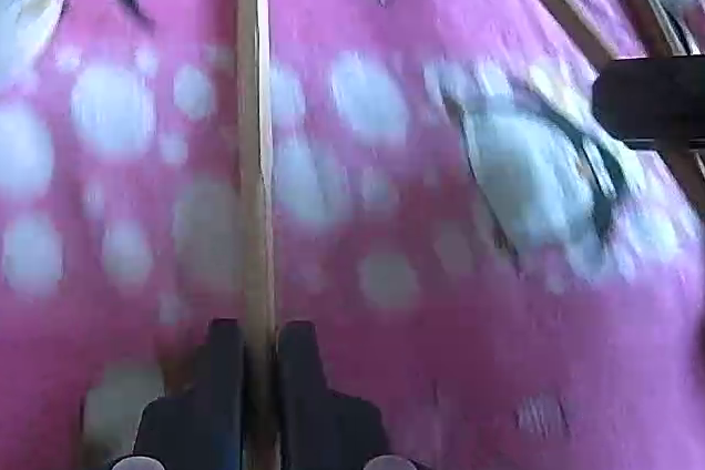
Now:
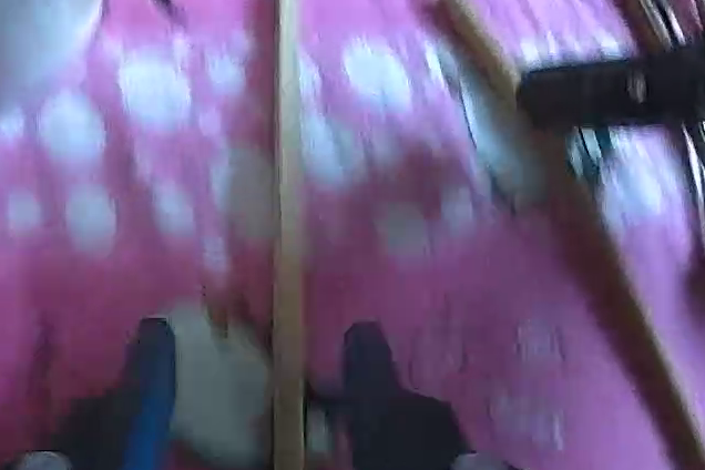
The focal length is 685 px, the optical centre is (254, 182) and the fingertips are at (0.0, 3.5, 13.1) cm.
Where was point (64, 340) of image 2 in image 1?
out of view
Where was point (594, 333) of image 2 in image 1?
[599, 395]
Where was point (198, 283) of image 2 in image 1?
[152, 331]
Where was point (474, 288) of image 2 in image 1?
[469, 346]
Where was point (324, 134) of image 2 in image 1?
[304, 163]
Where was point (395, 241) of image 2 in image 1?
[379, 288]
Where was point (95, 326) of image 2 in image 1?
[33, 377]
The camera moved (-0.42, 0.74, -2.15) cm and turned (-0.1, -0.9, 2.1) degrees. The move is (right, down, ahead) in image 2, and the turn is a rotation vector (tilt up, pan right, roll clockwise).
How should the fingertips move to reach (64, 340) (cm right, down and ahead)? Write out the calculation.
Match in image 1: out of view, so can't triangulate
Estimated depth: about 13.9 cm
Right of the camera: about -4.0 cm
Down from the camera: about 3.4 cm
Offset = (right, down, depth) - fingertips = (-4.0, 3.4, 13.9) - (0.0, 3.5, 13.1) = (-4.0, -0.1, 0.8) cm
Is that point where the fingertips would close? maybe
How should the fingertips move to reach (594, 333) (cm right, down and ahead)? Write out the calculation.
Match in image 1: (599, 395)
Lens distortion: too large to triangulate
Estimated depth: about 16.0 cm
Right of the camera: about 8.9 cm
Down from the camera: about 4.0 cm
Offset = (right, down, depth) - fingertips = (8.9, 4.0, 16.0) - (0.0, 3.5, 13.1) = (8.9, 0.5, 2.9) cm
Is that point where the fingertips would close? no
